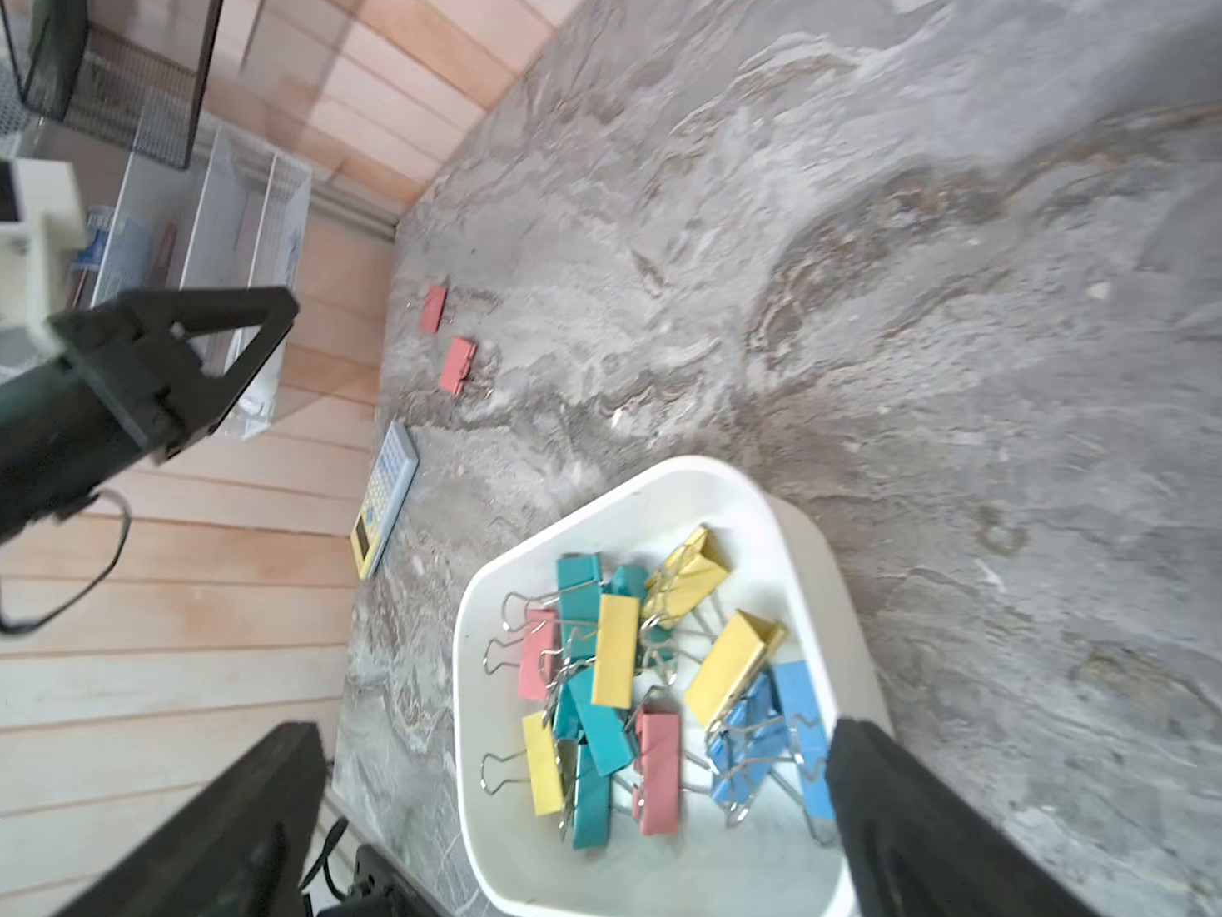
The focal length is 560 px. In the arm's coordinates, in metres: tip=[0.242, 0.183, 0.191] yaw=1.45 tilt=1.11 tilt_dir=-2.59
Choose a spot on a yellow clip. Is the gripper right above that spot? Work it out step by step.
Yellow clip: pixel (747, 641)
Spot straight below the gripper: (976, 688)
Gap right in the picture ≈ -0.078 m
Gap up in the picture ≈ 0.013 m
Picture right, in the arm's axes = (cos(yaw), sin(yaw)) = (cos(1.45), sin(1.45)) = (0.121, 0.993)
Picture up, in the arm's axes = (-sin(yaw), cos(yaw)) = (-0.993, 0.121)
Move = gap right * picture right + gap up * picture up = -0.078 * (0.121, 0.993) + 0.013 * (-0.993, 0.121) = (-0.022, -0.076) m
Goal = tip + move = (0.242, 0.183) + (-0.022, -0.076) = (0.220, 0.107) m
Length of the move = sqrt((-0.022)^2 + (-0.076)^2) = 0.079 m
Lined up (within 0.02 m)? 0.079 >= 0.02, so no
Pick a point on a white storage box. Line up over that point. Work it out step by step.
White storage box: pixel (702, 881)
Spot straight below the gripper: (976, 688)
Gap right in the picture ≈ -0.129 m
Gap up in the picture ≈ -0.089 m
Picture right, in the arm's axes = (cos(yaw), sin(yaw)) = (cos(1.45), sin(1.45)) = (0.121, 0.993)
Picture up, in the arm's axes = (-sin(yaw), cos(yaw)) = (-0.993, 0.121)
Move = gap right * picture right + gap up * picture up = -0.129 * (0.121, 0.993) + (-0.089) * (-0.993, 0.121) = (0.073, -0.139) m
Goal = tip + move = (0.242, 0.183) + (0.073, -0.139) = (0.315, 0.044) m
Length of the move = sqrt(0.073^2 + (-0.139)^2) = 0.157 m
Already lined up (within 0.02 m)? 0.157 >= 0.02, so no
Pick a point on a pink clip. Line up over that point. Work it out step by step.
Pink clip: pixel (658, 728)
Spot straight below the gripper: (976, 688)
Gap right in the picture ≈ -0.142 m
Gap up in the picture ≈ -0.027 m
Picture right, in the arm's axes = (cos(yaw), sin(yaw)) = (cos(1.45), sin(1.45)) = (0.121, 0.993)
Picture up, in the arm's axes = (-sin(yaw), cos(yaw)) = (-0.993, 0.121)
Move = gap right * picture right + gap up * picture up = -0.142 * (0.121, 0.993) + (-0.027) * (-0.993, 0.121) = (0.010, -0.144) m
Goal = tip + move = (0.242, 0.183) + (0.010, -0.144) = (0.252, 0.039) m
Length of the move = sqrt(0.010^2 + (-0.144)^2) = 0.144 m
Already lined up (within 0.02 m)? 0.144 >= 0.02, so no
